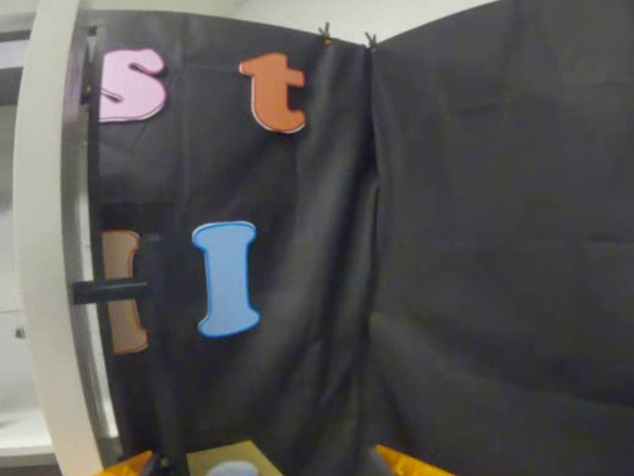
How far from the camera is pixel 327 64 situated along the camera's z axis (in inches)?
42.02

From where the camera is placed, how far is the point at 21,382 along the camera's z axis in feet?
1.832

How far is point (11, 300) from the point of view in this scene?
58.0 centimetres

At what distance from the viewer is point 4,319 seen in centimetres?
56.6

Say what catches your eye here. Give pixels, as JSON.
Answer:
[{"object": "cabinet door", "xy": [53, 244]}]

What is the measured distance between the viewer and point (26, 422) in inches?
16.62

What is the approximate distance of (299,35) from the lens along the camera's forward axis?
105.0 cm

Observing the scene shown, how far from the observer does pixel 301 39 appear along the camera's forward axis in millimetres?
1051
